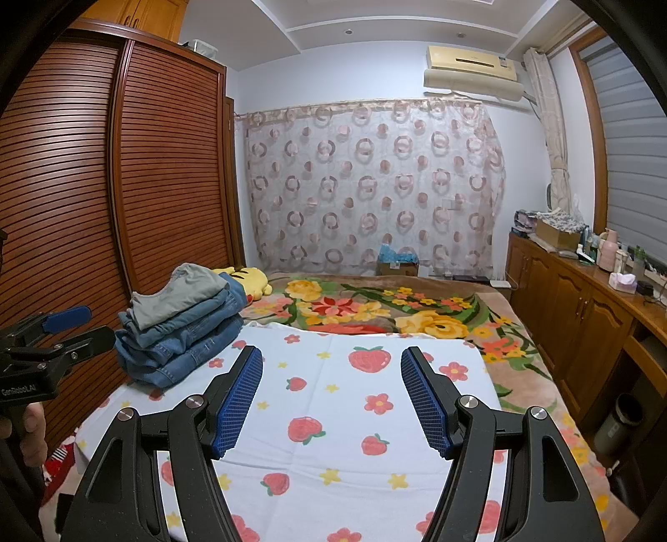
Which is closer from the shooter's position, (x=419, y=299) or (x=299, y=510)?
(x=299, y=510)

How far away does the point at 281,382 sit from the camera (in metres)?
0.434

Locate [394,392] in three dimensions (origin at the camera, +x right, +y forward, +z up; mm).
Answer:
(107, 398, -176)

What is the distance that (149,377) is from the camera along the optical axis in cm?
31.2

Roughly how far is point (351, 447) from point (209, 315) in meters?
0.318

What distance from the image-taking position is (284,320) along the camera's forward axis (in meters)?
1.101

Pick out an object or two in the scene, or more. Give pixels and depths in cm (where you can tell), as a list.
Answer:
- slatted wardrobe (63,200)
- white cloth (334,450): 29.7 cm
- floral blanket (417,309): 116.5 cm

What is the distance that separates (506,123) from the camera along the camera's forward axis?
1.488 m

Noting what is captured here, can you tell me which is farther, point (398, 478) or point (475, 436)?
point (398, 478)

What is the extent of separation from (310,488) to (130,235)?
909 millimetres

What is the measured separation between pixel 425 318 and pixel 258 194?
183.1 cm

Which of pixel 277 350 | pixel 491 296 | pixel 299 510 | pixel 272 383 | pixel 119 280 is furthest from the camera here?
pixel 491 296

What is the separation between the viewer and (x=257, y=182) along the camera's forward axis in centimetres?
217.2

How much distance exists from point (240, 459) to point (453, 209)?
2125 mm

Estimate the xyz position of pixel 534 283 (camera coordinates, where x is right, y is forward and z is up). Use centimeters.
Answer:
(144.0, 143.3, 2.0)

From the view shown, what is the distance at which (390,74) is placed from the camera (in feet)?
5.209

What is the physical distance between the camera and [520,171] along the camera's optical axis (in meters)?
1.605

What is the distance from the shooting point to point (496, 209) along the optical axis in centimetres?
177.4
